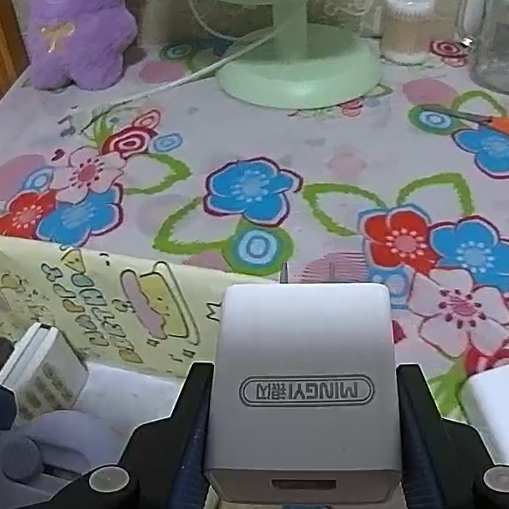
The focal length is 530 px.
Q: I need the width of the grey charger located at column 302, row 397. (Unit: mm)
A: 37
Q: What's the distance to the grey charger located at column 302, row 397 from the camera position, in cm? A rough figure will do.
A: 10
